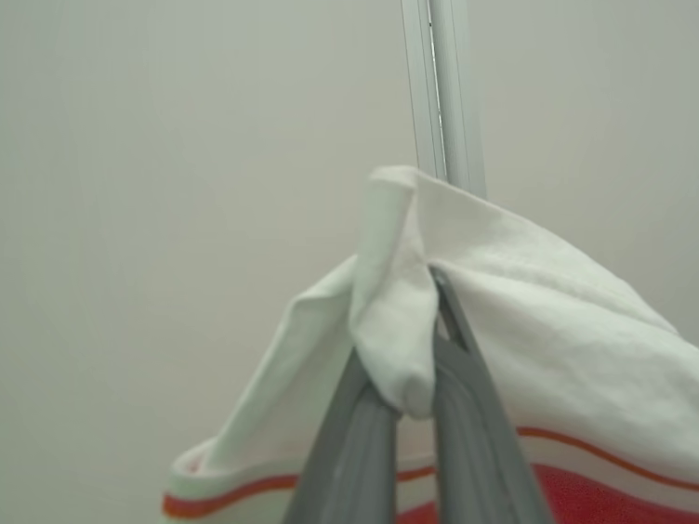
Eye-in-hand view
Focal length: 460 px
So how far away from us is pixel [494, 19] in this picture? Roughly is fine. 43 cm
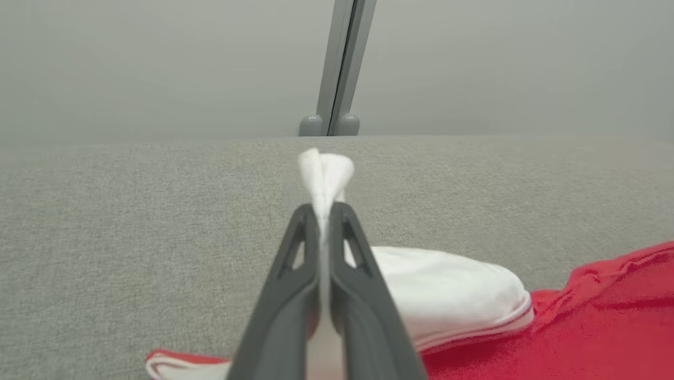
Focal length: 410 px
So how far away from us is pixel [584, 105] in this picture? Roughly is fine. 86 cm
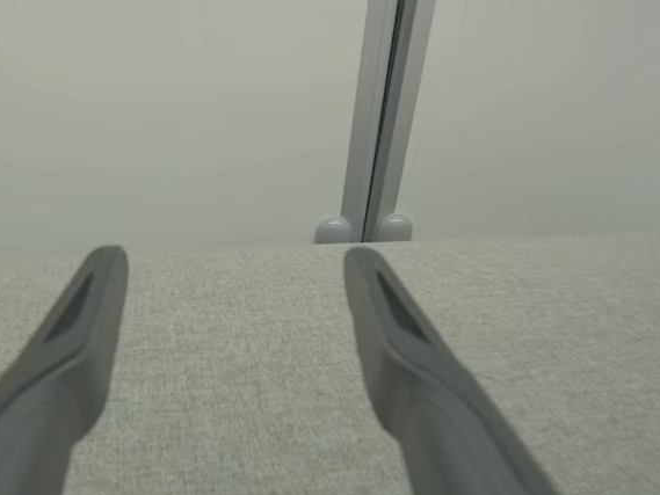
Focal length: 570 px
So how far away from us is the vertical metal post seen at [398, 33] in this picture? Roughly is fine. 56 cm
